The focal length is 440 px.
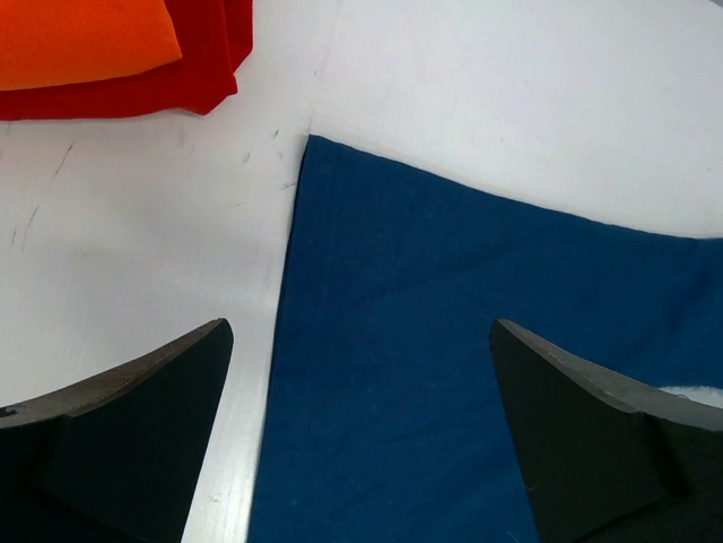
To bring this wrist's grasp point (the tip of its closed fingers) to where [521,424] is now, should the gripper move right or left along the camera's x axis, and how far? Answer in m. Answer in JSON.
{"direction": "right", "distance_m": 0.046}

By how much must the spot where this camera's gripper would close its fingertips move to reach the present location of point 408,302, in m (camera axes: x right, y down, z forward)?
(0.029, -0.002, 0.128)

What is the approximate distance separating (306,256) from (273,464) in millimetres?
121

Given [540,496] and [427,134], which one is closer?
[540,496]

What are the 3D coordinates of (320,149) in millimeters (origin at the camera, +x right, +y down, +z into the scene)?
(-26, -76, 263)

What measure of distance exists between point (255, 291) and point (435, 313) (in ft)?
0.368

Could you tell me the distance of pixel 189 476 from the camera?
0.384 ft

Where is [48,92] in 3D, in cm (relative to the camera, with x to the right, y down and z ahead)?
(-14.1, -8.3, 19.6)

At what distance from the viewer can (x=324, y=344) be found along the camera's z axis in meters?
0.262

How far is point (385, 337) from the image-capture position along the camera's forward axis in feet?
0.896

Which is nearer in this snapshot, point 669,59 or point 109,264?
point 109,264

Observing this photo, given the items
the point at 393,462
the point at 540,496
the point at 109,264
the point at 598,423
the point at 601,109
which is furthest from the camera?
the point at 601,109

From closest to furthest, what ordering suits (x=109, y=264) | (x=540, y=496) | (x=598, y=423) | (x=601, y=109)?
(x=598, y=423) → (x=540, y=496) → (x=109, y=264) → (x=601, y=109)

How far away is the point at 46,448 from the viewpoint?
0.215 ft

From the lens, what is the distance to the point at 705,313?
34.9 cm

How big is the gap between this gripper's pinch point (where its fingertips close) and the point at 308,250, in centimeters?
12.0

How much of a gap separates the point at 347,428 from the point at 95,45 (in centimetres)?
22.6

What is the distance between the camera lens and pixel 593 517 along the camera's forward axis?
0.280 feet

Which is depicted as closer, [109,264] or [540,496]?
[540,496]

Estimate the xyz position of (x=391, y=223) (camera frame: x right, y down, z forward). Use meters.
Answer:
(0.017, -0.034, 0.275)

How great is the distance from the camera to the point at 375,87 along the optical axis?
0.276 m

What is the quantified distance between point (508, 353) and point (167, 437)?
0.317 ft

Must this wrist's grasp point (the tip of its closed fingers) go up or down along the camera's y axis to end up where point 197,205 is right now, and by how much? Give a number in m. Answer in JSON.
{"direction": "up", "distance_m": 0.058}

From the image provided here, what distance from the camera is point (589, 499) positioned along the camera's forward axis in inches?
3.41

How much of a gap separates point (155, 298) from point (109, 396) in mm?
167

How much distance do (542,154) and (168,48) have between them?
24.3cm

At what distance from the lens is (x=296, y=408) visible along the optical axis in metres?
0.256
